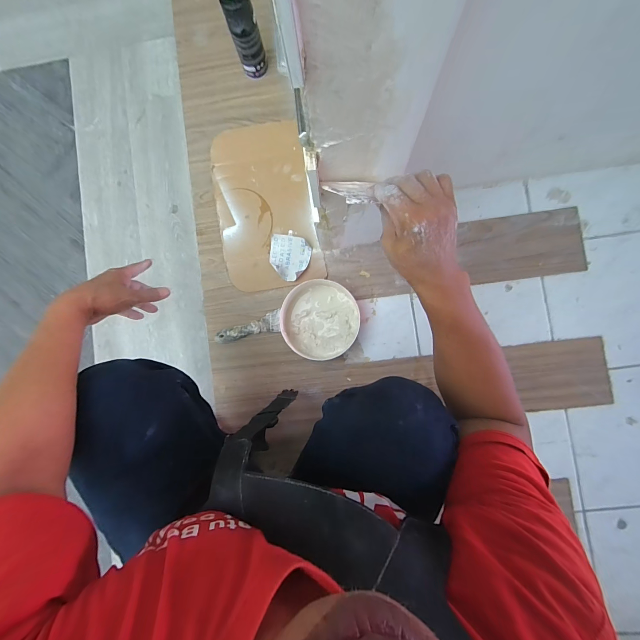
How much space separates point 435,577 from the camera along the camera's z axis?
21.4 centimetres

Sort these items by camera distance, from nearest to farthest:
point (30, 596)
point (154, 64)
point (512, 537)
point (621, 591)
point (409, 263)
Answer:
point (30, 596) → point (512, 537) → point (409, 263) → point (621, 591) → point (154, 64)

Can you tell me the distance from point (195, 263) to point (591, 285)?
0.93 metres

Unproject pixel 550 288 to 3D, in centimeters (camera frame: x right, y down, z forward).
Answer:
(52.8, -7.3, 67.7)

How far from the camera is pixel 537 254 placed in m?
0.67

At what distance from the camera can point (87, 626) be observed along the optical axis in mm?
173

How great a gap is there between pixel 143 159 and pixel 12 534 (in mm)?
825

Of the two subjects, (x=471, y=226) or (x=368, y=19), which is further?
(x=471, y=226)

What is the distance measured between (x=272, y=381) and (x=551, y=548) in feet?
1.90

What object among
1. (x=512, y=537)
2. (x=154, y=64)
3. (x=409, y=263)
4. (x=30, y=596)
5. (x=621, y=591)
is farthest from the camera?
(x=154, y=64)

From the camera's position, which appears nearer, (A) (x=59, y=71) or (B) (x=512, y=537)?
(B) (x=512, y=537)

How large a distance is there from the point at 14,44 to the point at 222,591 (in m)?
1.35

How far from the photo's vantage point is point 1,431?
278mm

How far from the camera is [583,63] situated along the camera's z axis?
51.7 centimetres

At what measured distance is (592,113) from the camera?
565mm

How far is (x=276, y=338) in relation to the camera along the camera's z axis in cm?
72.3

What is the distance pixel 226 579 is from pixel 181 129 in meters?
0.91

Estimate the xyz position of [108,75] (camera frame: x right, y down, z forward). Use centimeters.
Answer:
(-55.8, -64.5, 78.0)

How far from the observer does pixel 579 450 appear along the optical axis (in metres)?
0.66

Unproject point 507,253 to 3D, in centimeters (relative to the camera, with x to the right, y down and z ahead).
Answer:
(43.0, -15.3, 67.9)

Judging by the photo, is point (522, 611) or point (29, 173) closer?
point (522, 611)

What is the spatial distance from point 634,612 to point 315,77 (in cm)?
113.9

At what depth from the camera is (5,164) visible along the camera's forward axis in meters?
0.79
